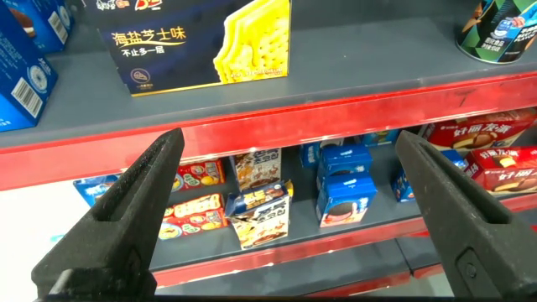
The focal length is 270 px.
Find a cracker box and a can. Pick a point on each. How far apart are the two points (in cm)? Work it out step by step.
Cracker box: at (185, 44), depth ≈ 24.4 cm
Can: at (497, 37), depth ≈ 28.3 cm
Offset in the image plane ≈ 31.4 cm
Depth offset = 28.3 - 24.4 = 3.9 cm
Straight-line distance = sqrt(offset in the image plane^2 + depth offset^2) = sqrt(31.4^2 + 3.9^2) = 31.6 cm
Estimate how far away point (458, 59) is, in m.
0.306
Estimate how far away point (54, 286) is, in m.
0.061
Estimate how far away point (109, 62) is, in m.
0.305
